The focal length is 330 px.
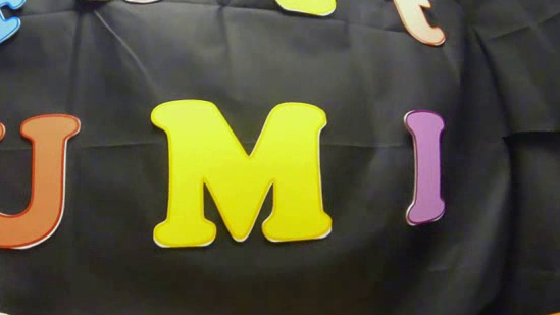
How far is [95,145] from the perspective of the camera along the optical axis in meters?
0.498

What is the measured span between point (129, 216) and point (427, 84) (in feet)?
2.605

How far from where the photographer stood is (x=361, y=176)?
0.645m

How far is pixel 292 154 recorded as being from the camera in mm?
608

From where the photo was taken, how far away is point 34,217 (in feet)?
1.421

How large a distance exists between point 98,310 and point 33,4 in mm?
765

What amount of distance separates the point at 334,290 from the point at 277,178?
273 mm

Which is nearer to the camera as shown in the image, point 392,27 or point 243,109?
point 243,109

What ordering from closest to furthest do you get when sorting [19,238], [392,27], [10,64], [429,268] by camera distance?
[19,238] < [10,64] < [429,268] < [392,27]

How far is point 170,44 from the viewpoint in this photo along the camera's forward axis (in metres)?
0.585

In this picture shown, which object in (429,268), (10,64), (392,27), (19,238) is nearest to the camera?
(19,238)

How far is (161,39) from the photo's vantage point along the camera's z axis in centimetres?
58.1

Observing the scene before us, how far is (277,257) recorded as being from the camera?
566mm

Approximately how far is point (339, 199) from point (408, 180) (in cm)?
18.5

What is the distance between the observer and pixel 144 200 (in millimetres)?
505

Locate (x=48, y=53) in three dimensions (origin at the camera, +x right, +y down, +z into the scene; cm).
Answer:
(-43.3, -26.0, 50.3)

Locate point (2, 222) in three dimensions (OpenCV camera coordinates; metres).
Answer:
(-0.478, 0.121, 0.407)

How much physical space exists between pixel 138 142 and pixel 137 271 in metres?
0.257

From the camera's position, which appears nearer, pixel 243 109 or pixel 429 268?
pixel 243 109

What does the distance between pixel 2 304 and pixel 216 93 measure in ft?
2.032

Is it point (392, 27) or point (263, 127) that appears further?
point (392, 27)

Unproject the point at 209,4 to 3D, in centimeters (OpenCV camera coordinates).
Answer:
(-12.2, -38.5, 63.8)

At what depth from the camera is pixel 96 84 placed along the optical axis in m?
0.523
